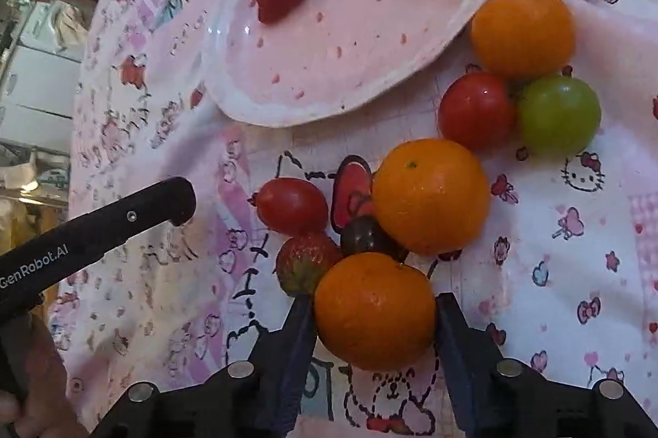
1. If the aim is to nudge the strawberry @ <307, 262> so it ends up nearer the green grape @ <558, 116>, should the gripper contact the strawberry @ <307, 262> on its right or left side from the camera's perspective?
left
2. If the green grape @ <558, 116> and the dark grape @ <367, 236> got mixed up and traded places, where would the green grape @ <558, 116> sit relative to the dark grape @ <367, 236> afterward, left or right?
left
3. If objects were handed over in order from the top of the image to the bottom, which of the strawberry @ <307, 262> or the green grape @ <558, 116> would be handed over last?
the strawberry
